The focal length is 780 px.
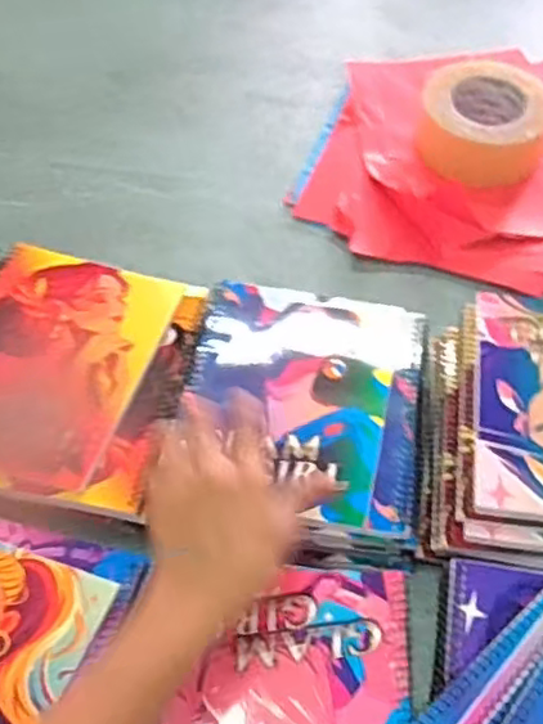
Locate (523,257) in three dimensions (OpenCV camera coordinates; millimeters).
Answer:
(240, -96, 760)

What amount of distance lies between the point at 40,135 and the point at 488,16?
0.568 metres

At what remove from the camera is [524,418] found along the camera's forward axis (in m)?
0.566

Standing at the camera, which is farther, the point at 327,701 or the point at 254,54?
the point at 254,54

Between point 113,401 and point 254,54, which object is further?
point 254,54

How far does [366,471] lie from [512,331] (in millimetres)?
178

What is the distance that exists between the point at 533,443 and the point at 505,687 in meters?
0.193

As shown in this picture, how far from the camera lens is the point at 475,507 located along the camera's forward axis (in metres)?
0.520

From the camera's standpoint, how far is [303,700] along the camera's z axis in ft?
1.447

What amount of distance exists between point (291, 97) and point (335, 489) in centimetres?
53.0

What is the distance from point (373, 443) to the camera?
0.552 m

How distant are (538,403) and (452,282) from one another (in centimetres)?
19.7

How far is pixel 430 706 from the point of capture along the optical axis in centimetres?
42.8

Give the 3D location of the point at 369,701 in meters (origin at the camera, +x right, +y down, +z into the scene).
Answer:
(0.058, 0.203, 0.438)

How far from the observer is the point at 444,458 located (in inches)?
22.30

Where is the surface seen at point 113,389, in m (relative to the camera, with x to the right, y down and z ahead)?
(-0.116, 0.023, 0.596)

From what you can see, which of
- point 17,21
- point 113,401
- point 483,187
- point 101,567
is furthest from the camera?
point 17,21

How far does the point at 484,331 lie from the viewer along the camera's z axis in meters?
0.619

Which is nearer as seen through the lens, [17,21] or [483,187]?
[483,187]

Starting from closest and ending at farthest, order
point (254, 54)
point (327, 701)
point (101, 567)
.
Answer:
1. point (327, 701)
2. point (101, 567)
3. point (254, 54)

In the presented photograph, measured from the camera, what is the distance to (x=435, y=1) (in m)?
1.062

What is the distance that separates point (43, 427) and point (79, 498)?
0.066 meters

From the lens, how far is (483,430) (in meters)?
0.559
